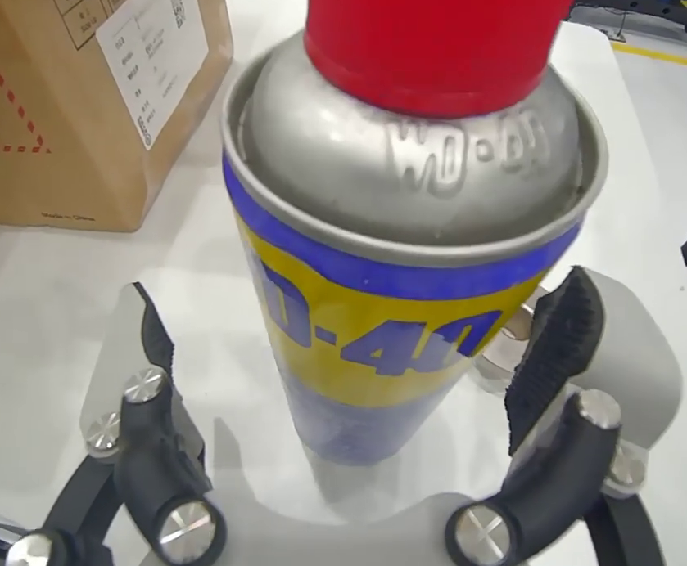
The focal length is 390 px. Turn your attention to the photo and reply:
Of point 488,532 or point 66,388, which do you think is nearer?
point 488,532

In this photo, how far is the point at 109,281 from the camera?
0.23 m

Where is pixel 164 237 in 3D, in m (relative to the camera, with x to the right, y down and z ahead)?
(-0.115, -0.028, 0.248)

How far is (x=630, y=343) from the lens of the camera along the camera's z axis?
0.08 meters

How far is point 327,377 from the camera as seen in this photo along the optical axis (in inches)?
3.70

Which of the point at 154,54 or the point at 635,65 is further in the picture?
the point at 635,65

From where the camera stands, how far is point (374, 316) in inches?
2.72

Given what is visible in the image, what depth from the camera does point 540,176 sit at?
0.06 m

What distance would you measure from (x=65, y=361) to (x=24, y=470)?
5.3 cm

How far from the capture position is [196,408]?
191 millimetres

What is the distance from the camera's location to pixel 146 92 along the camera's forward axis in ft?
0.77

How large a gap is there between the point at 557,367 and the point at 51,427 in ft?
0.71

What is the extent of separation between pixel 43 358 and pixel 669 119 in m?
2.09

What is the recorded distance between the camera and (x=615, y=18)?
2008mm

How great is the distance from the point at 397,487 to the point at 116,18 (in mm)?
273

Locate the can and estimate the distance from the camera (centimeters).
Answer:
(399, 250), 5.6 centimeters

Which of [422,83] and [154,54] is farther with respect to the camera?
[154,54]

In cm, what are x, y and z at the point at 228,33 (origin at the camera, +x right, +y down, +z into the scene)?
(-11.0, -23.2, 35.0)
